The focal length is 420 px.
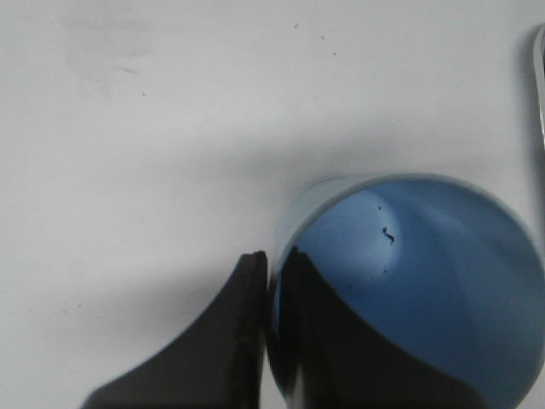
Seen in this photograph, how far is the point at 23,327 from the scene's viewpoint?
0.603 ft

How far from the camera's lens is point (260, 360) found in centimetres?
9.5

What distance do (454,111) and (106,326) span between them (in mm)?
185

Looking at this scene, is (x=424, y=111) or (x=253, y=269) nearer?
(x=253, y=269)

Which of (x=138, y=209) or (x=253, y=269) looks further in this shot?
(x=138, y=209)

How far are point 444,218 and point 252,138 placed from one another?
0.09 meters

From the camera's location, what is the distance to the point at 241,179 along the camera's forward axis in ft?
0.62

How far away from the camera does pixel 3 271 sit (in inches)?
7.23

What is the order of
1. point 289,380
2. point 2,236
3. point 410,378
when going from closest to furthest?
1. point 410,378
2. point 289,380
3. point 2,236

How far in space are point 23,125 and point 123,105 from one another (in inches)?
1.72

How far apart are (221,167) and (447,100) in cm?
10.9

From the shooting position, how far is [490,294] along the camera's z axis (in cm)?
14.1

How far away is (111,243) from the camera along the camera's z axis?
7.34 inches

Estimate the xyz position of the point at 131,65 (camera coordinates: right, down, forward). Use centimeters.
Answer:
(-6.3, -5.4, 18.8)

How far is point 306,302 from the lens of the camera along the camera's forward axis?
9.0 cm

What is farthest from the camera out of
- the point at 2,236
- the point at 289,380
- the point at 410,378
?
the point at 2,236

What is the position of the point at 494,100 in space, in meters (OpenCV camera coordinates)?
(0.103, -0.040, 0.196)

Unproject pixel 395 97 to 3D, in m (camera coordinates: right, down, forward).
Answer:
(0.057, -0.041, 0.194)

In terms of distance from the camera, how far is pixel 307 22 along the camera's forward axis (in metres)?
0.19

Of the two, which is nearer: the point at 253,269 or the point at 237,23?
the point at 253,269

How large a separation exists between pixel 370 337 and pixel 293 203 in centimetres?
11.6

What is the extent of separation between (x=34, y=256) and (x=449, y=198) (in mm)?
177

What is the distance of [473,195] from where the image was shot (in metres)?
0.16
